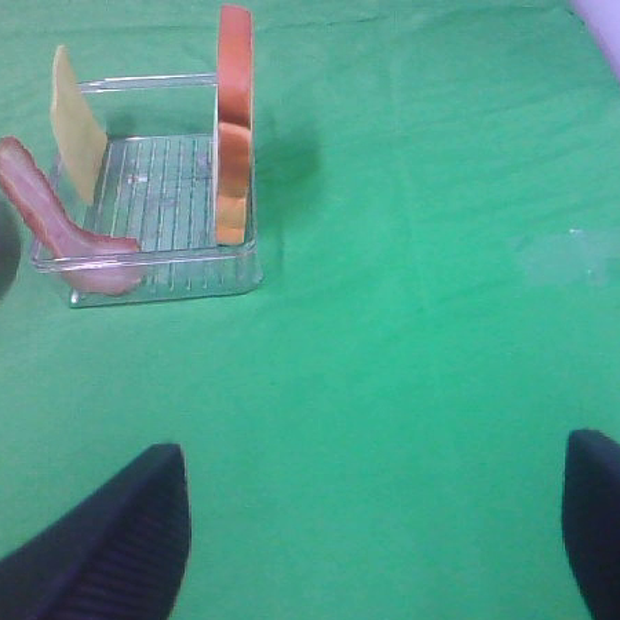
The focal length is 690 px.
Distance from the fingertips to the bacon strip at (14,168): 0.36 meters.
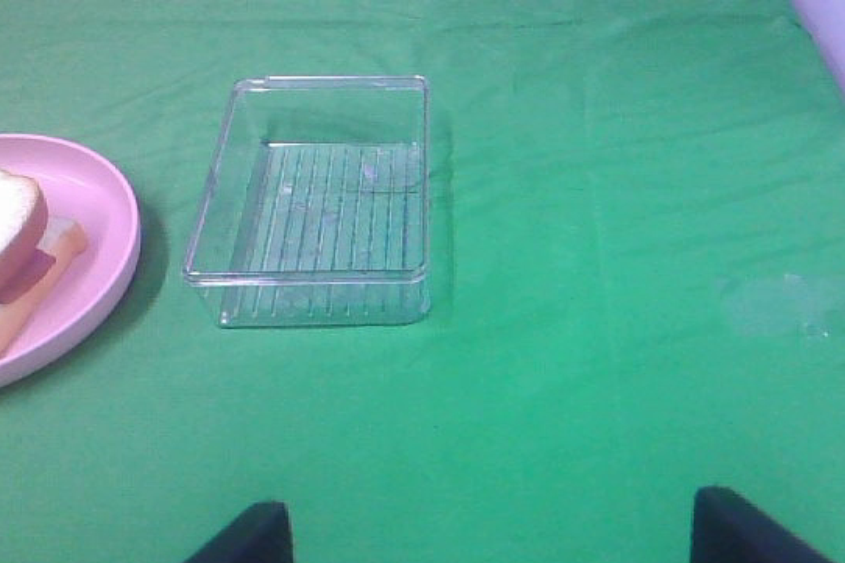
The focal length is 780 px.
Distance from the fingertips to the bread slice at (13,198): 0.43 meters.
